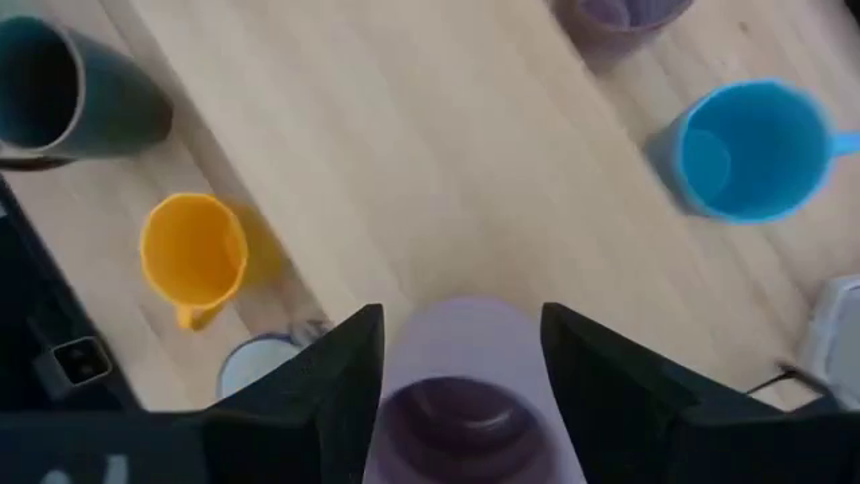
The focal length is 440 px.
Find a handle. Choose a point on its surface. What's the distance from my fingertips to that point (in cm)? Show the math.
Where the fingertips would meet: at (469, 318), depth ≈ 10.9 cm
Handle: at (192, 317), depth ≈ 35.1 cm
Forward = object depth - fingertip depth = 35.1 - 10.9 = 24.2 cm
Right of the fingertips ≈ -19.9 cm
Down from the fingertips ≈ 4.1 cm
Total distance = sqrt(forward^2 + right^2 + down^2) = sqrt(24.2^2 + (-19.9)^2 + 4.1^2) = 31.6 cm
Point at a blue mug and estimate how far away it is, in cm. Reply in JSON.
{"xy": [747, 148], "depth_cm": 32.6}
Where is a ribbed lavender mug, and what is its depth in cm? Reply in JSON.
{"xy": [598, 24], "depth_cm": 27.1}
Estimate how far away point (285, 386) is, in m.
0.067
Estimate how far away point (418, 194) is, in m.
0.247
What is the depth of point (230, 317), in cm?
42.9
